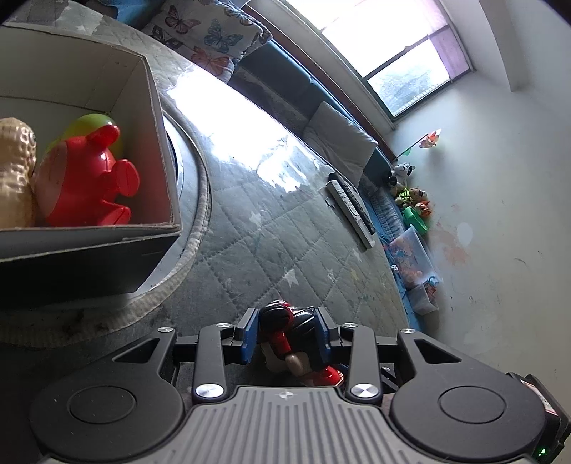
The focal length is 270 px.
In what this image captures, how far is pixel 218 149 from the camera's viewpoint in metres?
0.298

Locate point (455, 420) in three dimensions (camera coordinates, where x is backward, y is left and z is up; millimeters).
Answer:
(-43, -39, -40)

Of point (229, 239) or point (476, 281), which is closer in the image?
point (229, 239)

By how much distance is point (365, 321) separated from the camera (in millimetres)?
359

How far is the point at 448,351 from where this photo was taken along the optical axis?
0.073 m

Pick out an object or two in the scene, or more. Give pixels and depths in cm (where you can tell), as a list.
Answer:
- quilted table [271, 221]: 30.5 cm
- cardboard box [157, 118]: 13.7 cm
- small figurine [286, 321]: 14.9 cm
- peanut-shaped toy [14, 171]
- green toy [93, 125]: 11.5 cm
- red plastic toy [86, 182]: 8.9 cm

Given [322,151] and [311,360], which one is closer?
[311,360]

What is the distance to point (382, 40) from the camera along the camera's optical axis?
1929 millimetres

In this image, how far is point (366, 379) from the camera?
6.7cm

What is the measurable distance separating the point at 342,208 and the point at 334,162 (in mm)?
1438

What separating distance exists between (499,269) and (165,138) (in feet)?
6.777

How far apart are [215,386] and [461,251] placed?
83.95 inches

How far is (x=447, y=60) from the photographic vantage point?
6.505 feet

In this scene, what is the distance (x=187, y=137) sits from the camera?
26.6 centimetres

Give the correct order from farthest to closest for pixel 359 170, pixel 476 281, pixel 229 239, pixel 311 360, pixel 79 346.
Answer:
pixel 359 170 → pixel 476 281 → pixel 229 239 → pixel 311 360 → pixel 79 346

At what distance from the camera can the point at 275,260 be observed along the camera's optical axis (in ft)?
0.898

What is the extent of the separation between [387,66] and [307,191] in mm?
2695

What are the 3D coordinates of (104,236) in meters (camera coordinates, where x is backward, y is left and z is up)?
(-0.081, 0.068, 0.005)
